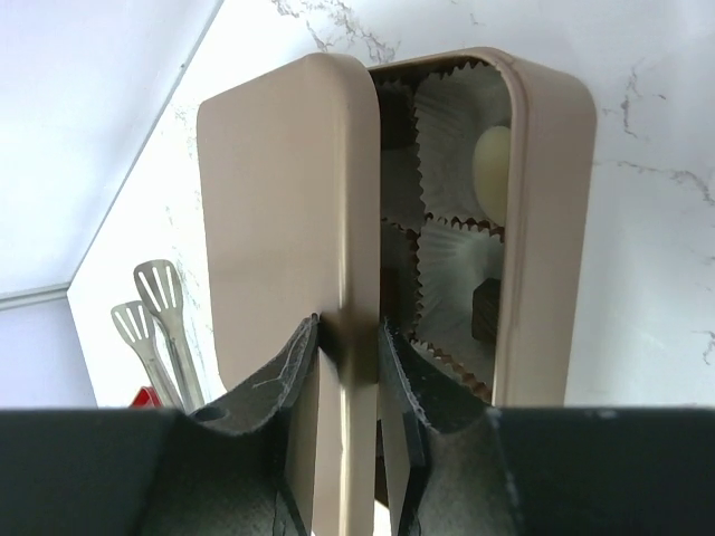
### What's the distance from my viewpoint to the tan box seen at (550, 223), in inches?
About 5.7 inches.

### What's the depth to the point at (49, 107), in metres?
About 0.398 metres.

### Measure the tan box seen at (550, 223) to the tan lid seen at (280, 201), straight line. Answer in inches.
Close to 4.0 inches.

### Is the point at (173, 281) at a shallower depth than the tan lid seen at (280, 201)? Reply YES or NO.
NO

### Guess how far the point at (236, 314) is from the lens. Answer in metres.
0.239 metres from the camera.

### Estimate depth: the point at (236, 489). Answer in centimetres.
Maybe 5.0 centimetres.

